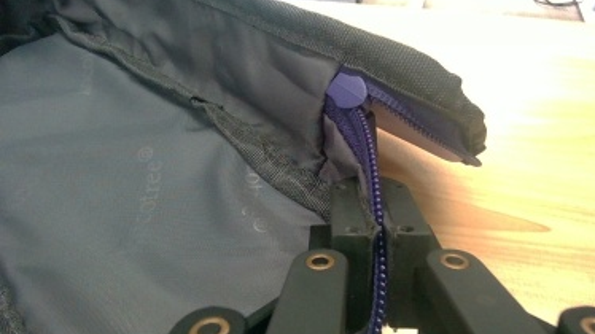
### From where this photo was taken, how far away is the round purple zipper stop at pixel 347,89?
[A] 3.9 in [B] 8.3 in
A

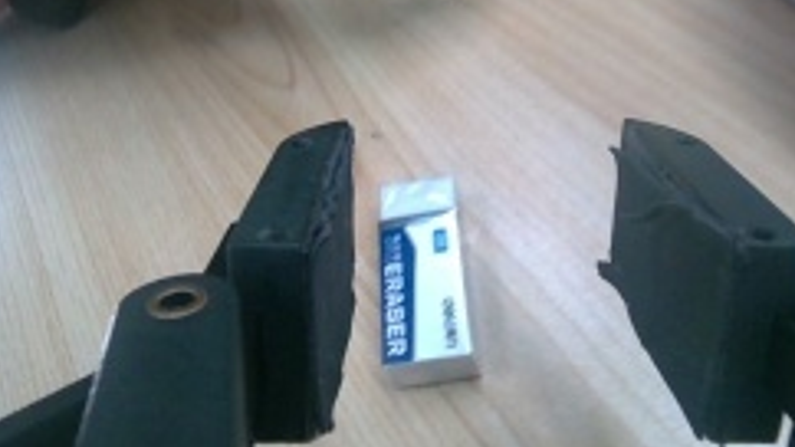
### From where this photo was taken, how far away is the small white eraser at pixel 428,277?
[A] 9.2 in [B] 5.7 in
B

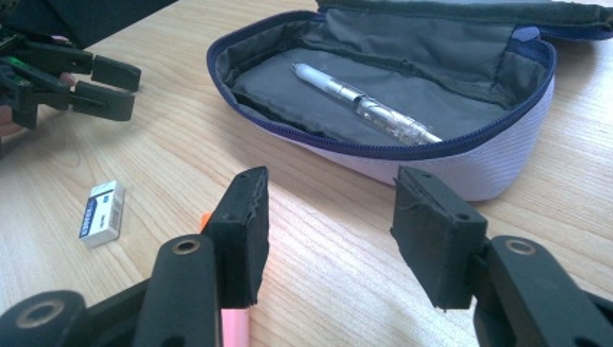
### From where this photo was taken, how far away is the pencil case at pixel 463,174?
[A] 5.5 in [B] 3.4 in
A

